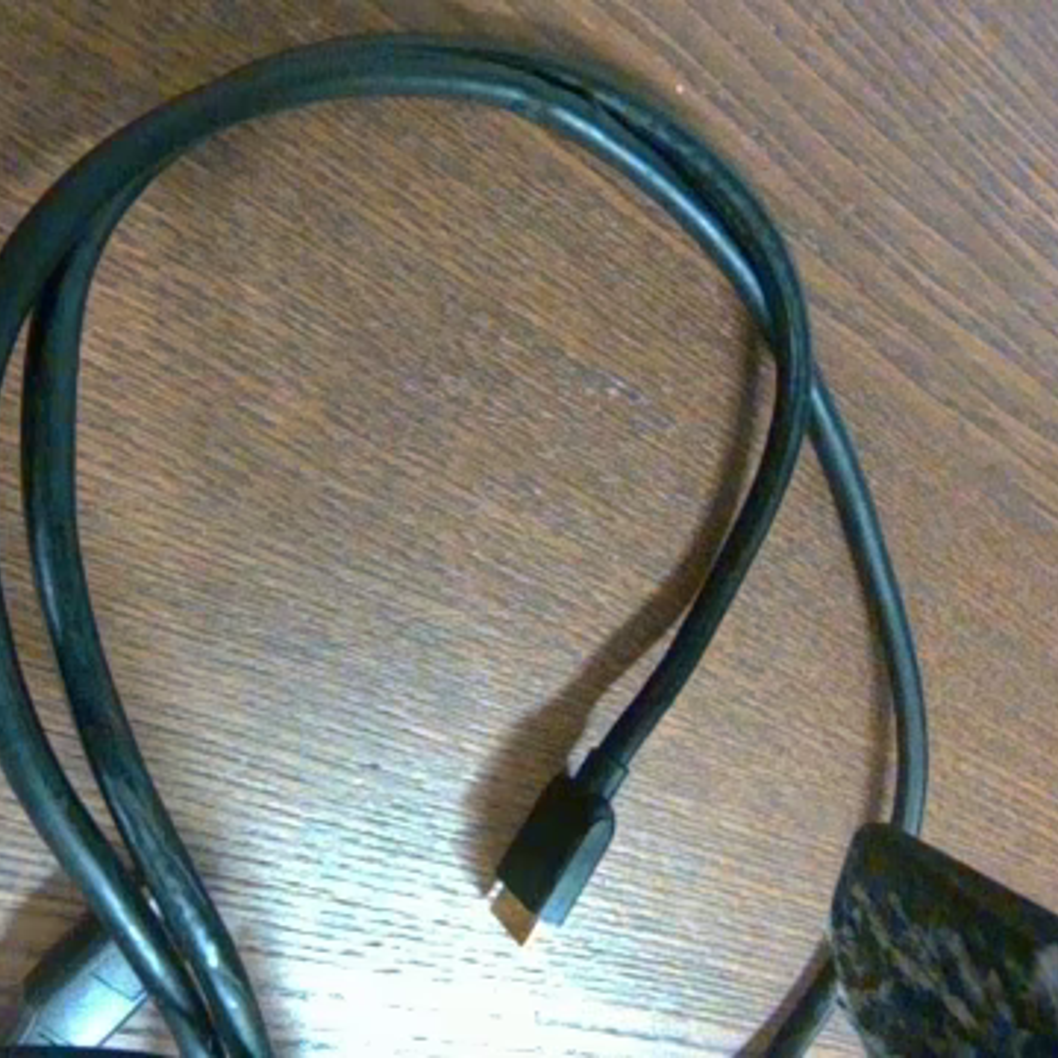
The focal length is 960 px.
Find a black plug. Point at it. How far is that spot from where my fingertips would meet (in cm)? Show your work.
Where the fingertips would meet: at (387, 869), depth ≈ 9.5 cm
Black plug: at (565, 833), depth ≈ 16.5 cm
Ahead = object depth - fingertip depth = 16.5 - 9.5 = 7.0 cm
Right of the fingertips ≈ 3.0 cm
Down from the fingertips ≈ 1.8 cm
Distance = √(ahead² + right² + down²) = √(7.0² + 3.0² + 1.8²) = 7.8 cm
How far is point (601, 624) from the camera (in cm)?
17.0
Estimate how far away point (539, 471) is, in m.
0.160
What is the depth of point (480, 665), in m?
0.162
